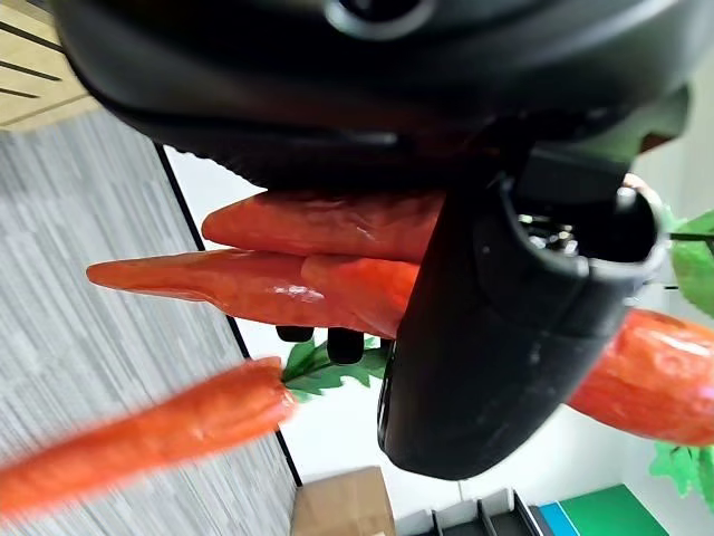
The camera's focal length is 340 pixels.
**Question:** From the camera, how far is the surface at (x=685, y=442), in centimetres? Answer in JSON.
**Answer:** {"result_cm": 10}

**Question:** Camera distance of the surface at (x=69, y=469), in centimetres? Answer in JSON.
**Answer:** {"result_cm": 15}

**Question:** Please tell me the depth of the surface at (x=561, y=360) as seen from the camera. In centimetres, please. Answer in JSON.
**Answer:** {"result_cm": 6}

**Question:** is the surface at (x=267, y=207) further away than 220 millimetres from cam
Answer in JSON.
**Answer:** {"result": false}

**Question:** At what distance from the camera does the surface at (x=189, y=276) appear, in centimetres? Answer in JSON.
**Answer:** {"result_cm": 13}

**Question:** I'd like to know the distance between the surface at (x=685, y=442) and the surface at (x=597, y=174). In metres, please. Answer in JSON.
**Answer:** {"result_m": 0.10}

